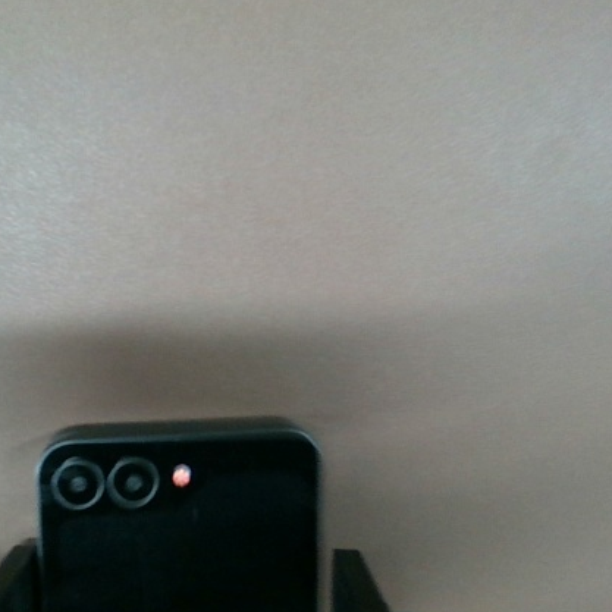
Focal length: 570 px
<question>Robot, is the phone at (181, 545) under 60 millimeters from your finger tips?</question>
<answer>yes</answer>
